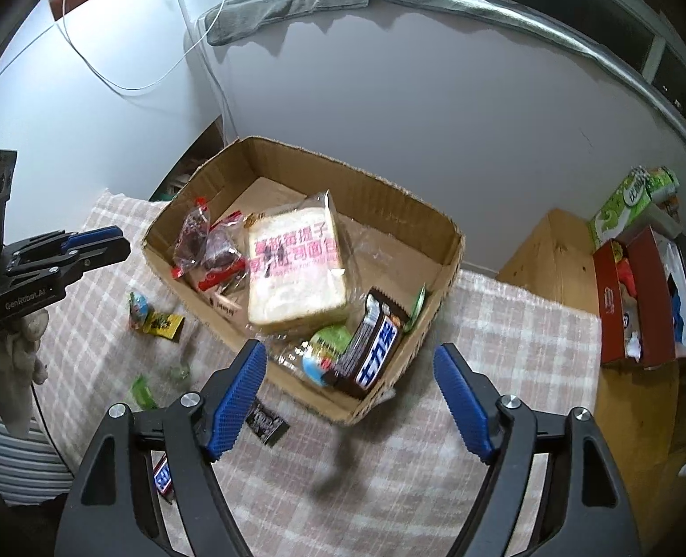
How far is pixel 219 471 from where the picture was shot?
181 millimetres

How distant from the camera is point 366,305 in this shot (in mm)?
208

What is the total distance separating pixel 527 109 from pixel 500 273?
622 mm

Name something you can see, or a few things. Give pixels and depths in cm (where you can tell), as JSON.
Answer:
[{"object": "black packet", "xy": [266, 424], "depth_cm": 19.3}, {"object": "bagged bread loaf", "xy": [298, 268], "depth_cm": 20.8}, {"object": "red box", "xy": [635, 295]}, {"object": "green packet", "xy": [142, 391], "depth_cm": 21.2}, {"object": "dark chocolate bar", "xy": [373, 348], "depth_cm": 19.4}, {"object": "yellow packet", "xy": [164, 324], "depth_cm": 23.5}]

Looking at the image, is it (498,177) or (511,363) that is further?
(498,177)

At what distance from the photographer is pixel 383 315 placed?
8.11 inches

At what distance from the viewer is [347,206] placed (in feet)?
0.86

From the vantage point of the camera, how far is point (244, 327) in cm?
22.7

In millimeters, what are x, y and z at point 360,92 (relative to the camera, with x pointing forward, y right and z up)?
(493, 37, 402)

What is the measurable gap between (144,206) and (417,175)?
61.9 cm

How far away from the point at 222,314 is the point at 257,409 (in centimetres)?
9.2

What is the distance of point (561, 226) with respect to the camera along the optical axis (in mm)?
537

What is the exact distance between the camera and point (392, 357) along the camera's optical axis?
0.665 ft

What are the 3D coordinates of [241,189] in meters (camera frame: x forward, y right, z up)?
(0.299, -0.121, 0.105)

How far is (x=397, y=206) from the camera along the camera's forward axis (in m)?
0.23

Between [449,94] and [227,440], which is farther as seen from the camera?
[449,94]

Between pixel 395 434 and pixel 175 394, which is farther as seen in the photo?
pixel 175 394

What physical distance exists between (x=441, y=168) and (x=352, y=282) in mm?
533
